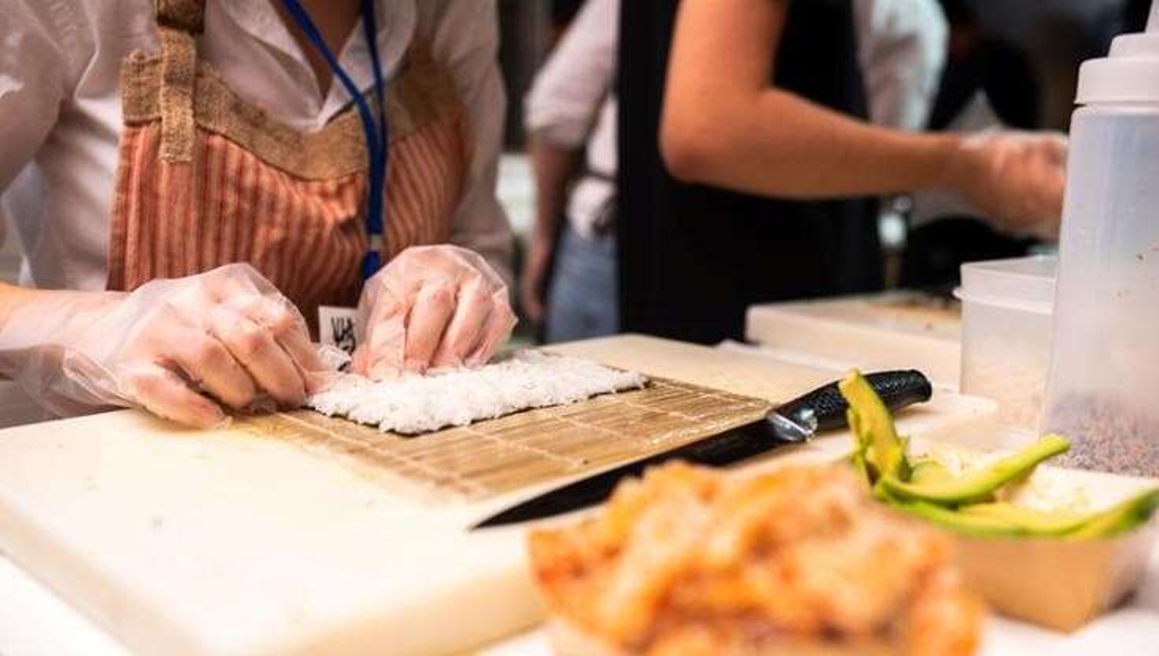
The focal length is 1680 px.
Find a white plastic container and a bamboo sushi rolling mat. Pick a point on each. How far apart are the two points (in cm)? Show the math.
White plastic container: at (1008, 335), depth ≈ 105.4 cm
Bamboo sushi rolling mat: at (521, 440), depth ≈ 91.8 cm
Difference in the image plane ≈ 30.6 cm
Depth difference = 105.4 − 91.8 = 13.6 cm
Distance = √(difference in the image plane² + depth difference²) = √(30.6² + 13.6²) = 33.5 cm
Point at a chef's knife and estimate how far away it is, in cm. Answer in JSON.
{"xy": [729, 443], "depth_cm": 88.9}
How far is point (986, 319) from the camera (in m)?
1.061
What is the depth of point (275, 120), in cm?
112.4
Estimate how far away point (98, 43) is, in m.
1.055
